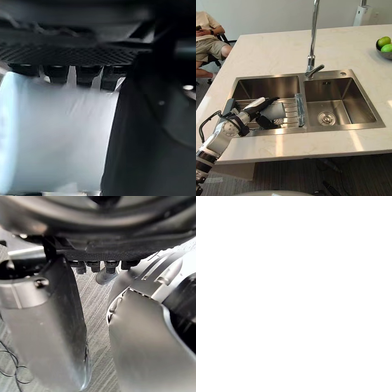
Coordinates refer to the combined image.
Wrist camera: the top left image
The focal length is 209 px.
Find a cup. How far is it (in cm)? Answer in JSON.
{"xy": [51, 140], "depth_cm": 11.0}
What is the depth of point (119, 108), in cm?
6.3
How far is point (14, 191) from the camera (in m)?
0.116
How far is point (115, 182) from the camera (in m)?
0.063
